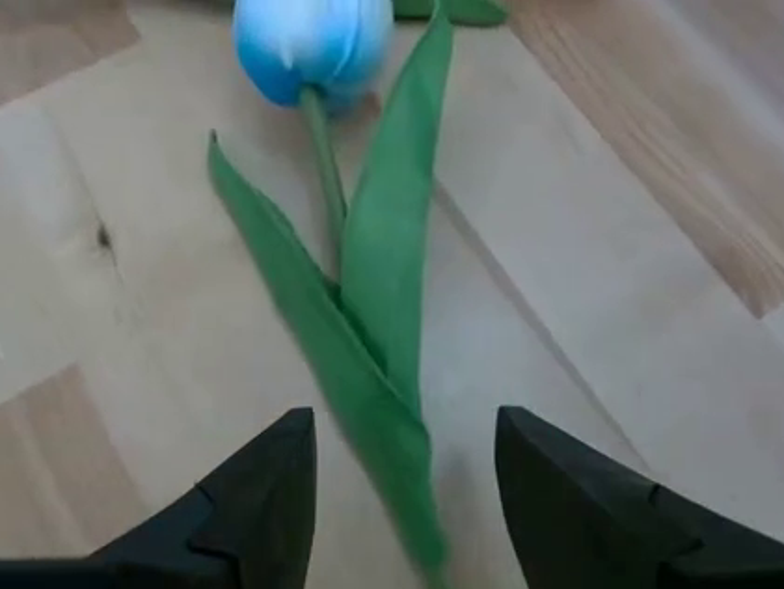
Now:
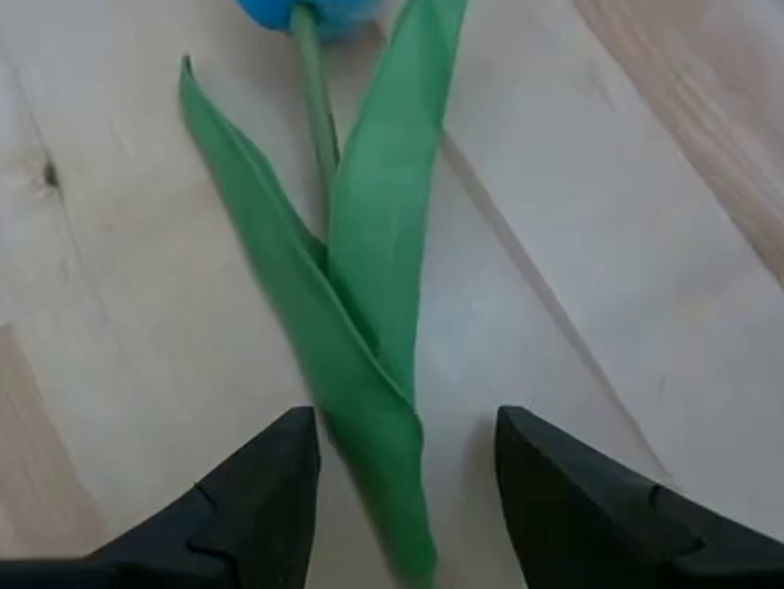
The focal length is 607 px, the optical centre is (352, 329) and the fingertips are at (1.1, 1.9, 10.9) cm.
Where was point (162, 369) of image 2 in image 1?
[203, 397]
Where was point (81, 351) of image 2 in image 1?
[134, 384]
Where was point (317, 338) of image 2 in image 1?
[334, 364]
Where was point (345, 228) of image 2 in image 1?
[355, 270]
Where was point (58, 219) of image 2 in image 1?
[111, 274]
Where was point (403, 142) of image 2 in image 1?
[400, 193]
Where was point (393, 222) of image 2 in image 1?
[396, 261]
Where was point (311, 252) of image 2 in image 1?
[327, 291]
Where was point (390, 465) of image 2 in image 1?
[404, 470]
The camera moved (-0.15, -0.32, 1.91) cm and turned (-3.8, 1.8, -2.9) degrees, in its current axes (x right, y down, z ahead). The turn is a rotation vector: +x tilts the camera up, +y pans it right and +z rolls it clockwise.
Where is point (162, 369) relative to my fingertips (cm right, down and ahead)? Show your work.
Match in image 1: (203, 397)
Lens distortion: small
Corrected for the turn = (203, 397) rotated by (3.8, -1.8, 2.9) degrees = (181, 349)
Parallax in y = 349 - 369 = -20 px
Pixels from centre = 349 - 329 = 20 px
Depth = (focal length · move down - pixels from centre · move ahead) / parallax = (607 · (-0.32) - 20 · 1.91) / (-20) = (-194.24 - 38.2) / (-20) = -232.44 / (-20) = 11.6 cm
Right of the camera = (x - centre x) · depth / focal length = (162 - 352) · 11.6 / 607 = -3.6 cm
Down from the camera = (y - centre y) · depth / focal length = (369 - 329) · 11.6 / 607 = 0.8 cm
Offset = (right, down, depth) - fingertips = (-3.6, 0.8, 11.6) - (1.1, 1.9, 10.9) = (-4.7, -1.1, 0.7) cm
Between the fingers? maybe
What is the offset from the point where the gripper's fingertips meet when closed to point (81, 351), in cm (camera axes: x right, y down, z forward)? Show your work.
Match in image 1: (134, 384)
Lens distortion: small
Corrected for the turn = (134, 384) rotated by (3.8, -1.8, 2.9) degrees = (111, 332)
Parallax in x = 111 - 81 = 30 px
Pixels from centre = 111 - 352 = -241 px
Depth = (focal length · move right - pixels from centre · move ahead) / parallax = (607 · (-0.15) - (-241) · 1.91) / 30 = (-91.05 - (-460.31)) / 30 = 369.26 / 30 = 12.3 cm
Right of the camera = (x - centre x) · depth / focal length = (81 - 352) · 12.3 / 607 = -5.5 cm
Down from the camera = (y - centre y) · depth / focal length = (351 - 329) · 12.3 / 607 = 0.4 cm
Offset = (right, down, depth) - fingertips = (-5.5, 0.4, 12.3) - (1.1, 1.9, 10.9) = (-6.6, -1.5, 1.4) cm
Between the fingers? no
